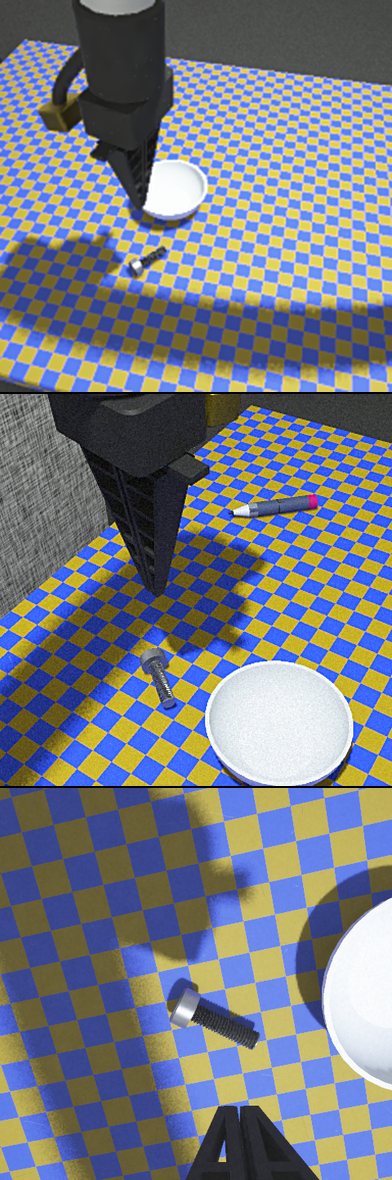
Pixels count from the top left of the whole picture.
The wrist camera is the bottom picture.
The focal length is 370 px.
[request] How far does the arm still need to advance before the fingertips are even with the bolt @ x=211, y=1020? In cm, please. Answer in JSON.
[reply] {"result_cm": 10}
